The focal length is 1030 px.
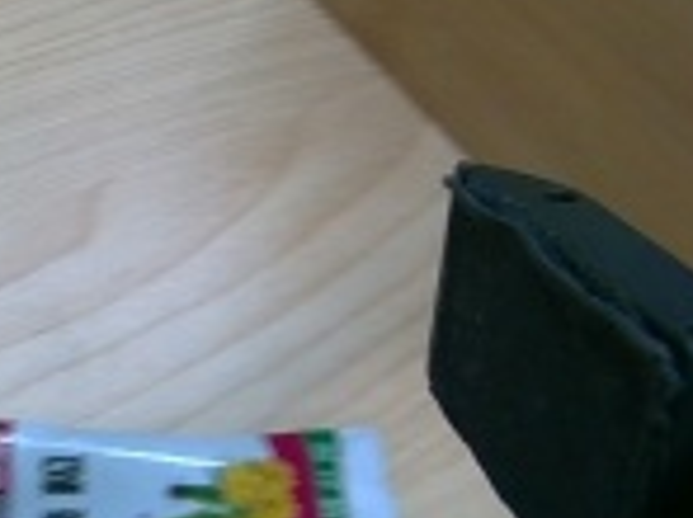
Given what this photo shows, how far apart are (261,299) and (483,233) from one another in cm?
11.9

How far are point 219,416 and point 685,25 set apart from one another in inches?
4.11

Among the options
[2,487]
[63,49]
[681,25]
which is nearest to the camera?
[2,487]

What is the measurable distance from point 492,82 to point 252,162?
2.07 inches

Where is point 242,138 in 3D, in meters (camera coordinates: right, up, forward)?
(-0.024, 0.027, 0.229)

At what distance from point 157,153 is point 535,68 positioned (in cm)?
7.8

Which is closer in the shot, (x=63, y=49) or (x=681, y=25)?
(x=681, y=25)

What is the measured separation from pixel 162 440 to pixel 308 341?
1.52 inches

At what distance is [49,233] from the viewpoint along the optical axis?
0.200 m

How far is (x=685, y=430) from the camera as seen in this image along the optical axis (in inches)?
2.81

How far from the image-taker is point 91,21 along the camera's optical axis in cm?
24.0

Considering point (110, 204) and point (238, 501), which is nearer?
point (238, 501)

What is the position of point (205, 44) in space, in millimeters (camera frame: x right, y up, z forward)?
(-34, 51, 244)

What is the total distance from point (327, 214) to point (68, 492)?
0.280ft

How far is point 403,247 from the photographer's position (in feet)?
0.731

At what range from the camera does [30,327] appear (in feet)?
0.609

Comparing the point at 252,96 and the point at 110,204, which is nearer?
the point at 110,204

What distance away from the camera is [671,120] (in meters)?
0.201

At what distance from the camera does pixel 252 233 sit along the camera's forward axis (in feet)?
0.702

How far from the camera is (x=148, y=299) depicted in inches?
7.75

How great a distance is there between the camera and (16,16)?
0.234 metres

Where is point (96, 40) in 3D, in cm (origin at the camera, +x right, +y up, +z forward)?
(-5.9, 5.2, 23.6)

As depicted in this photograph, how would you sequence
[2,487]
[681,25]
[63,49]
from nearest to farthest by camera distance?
[2,487] → [681,25] → [63,49]
